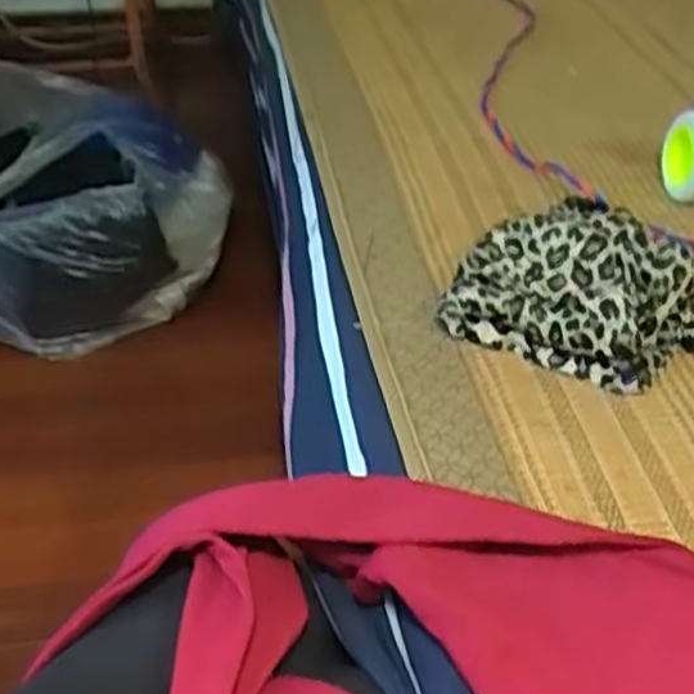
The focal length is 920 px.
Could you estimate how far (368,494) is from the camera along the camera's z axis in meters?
0.423

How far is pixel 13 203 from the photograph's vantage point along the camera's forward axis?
3.364 feet

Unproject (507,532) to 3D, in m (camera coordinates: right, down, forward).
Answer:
(0.072, 0.083, 0.406)

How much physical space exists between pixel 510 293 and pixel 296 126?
288 mm

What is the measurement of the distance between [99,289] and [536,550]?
778 millimetres

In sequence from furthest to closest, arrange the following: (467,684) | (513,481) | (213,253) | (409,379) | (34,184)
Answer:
1. (213,253)
2. (34,184)
3. (409,379)
4. (513,481)
5. (467,684)

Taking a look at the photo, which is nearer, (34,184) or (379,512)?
(379,512)

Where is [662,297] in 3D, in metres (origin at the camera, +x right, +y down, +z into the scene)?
(0.191, -0.030, 0.553)

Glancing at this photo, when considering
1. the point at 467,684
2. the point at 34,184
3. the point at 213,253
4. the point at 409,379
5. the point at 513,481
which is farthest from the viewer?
the point at 213,253

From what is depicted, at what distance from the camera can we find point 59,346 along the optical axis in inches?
45.48

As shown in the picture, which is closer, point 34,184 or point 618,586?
point 618,586

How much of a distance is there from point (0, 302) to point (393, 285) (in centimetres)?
68.5

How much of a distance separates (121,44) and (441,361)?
3.212 ft

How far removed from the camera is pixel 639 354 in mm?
531

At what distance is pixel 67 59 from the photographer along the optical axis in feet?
4.719

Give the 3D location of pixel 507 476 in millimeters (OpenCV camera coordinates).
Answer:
(83, 67, 470)

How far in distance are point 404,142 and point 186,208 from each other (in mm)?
429

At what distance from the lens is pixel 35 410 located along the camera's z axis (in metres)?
1.170

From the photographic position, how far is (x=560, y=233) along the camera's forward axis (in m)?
0.571

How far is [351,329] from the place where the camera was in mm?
576

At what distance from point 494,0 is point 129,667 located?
766 millimetres

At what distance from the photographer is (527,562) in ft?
1.315

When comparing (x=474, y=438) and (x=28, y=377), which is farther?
(x=28, y=377)
